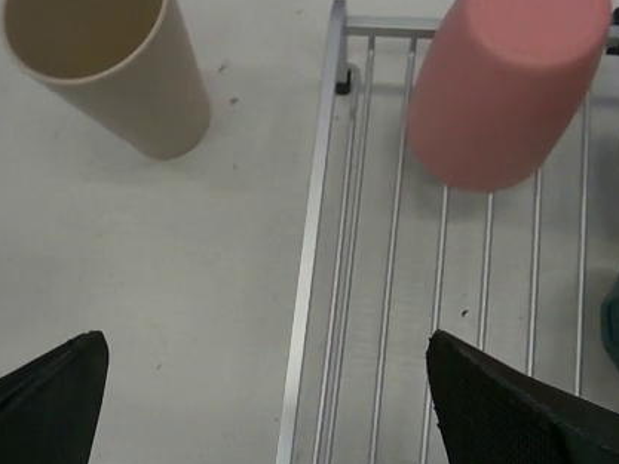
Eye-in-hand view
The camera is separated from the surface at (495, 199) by 36.3 centimetres.
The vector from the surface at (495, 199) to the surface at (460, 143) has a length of 9.9 centimetres.
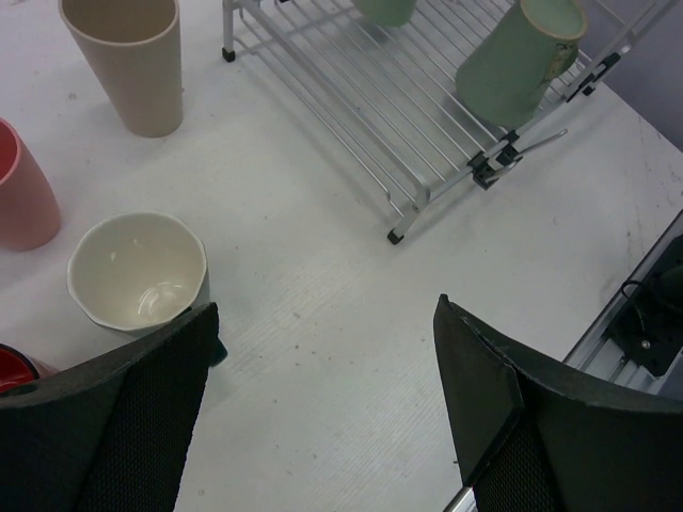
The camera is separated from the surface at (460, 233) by 46.9 centimetres.
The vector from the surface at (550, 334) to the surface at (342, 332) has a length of 22.9 centimetres.
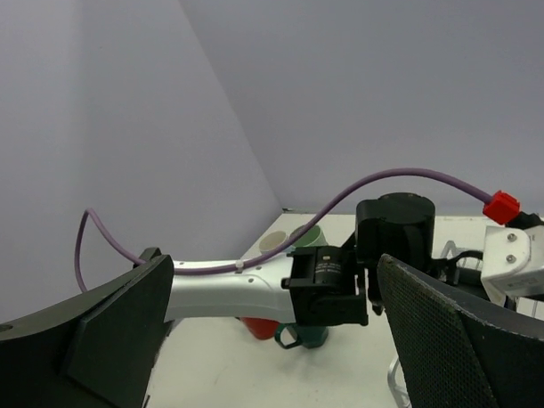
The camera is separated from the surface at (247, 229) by 118.8 centimetres.
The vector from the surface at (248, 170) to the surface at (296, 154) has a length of 19.1 centimetres.
